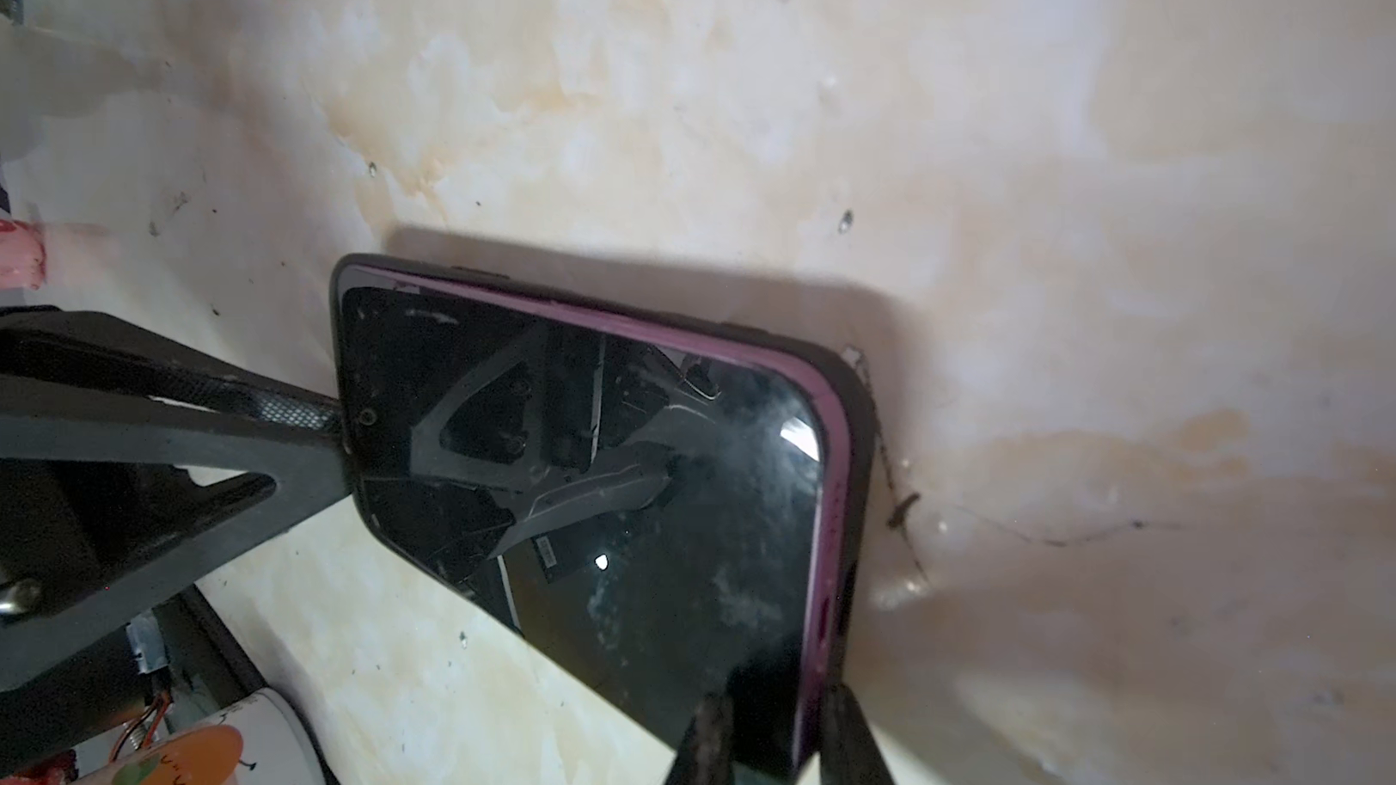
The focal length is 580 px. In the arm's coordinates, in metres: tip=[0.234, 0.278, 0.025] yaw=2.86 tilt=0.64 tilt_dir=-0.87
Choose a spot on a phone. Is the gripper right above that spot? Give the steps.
Phone: at (617, 467)
Spot straight below the gripper: (766, 719)
Offset right in the image ≈ -0.028 m
Offset up in the image ≈ 0.037 m
Image right, in the arm's axes = (cos(yaw), sin(yaw)) = (cos(2.86), sin(2.86)) = (-0.961, 0.278)
Image up, in the arm's axes = (-sin(yaw), cos(yaw)) = (-0.278, -0.961)
Move = offset right × image right + offset up × image up = -0.028 × (-0.961, 0.278) + 0.037 × (-0.278, -0.961) = (0.017, -0.043) m
Goal = tip + move = (0.234, 0.278) + (0.017, -0.043) = (0.251, 0.235) m
Length of the move = √(0.017² + (-0.043)²) = 0.046 m
Lined up (within 0.02 m)? 0.046 ≥ 0.02, so no
